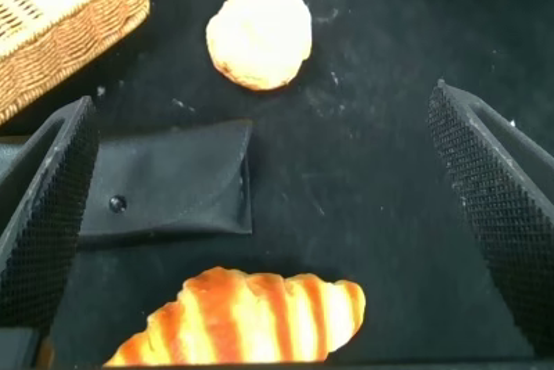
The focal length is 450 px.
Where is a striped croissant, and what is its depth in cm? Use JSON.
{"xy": [258, 318], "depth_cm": 22.9}
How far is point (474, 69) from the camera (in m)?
0.379
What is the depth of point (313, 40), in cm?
36.4
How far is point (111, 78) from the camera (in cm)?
32.2
